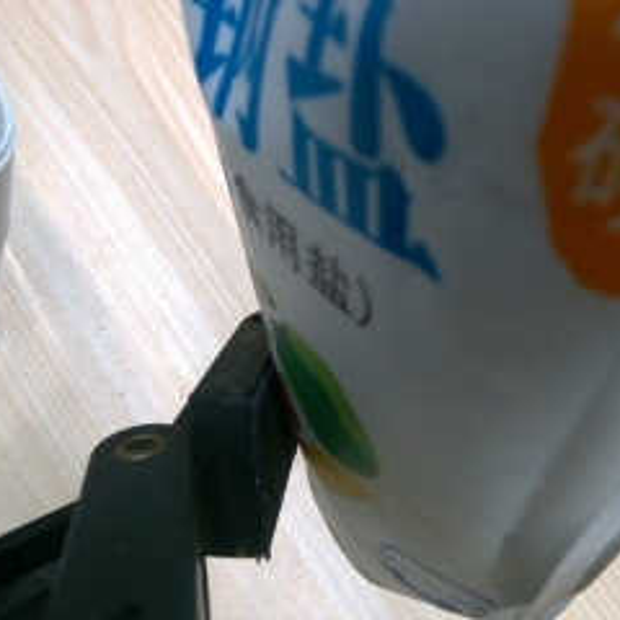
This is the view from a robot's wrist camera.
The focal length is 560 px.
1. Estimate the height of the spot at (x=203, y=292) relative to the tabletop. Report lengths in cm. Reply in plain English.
The spot at (x=203, y=292) is 0.0 cm above the tabletop.
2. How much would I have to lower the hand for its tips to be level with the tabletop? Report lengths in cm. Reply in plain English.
To bring its tips level with the tabletop, the hand must descend 14.0 cm.
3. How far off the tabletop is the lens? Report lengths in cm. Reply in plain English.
The lens's height over the tabletop is 21.7 cm.
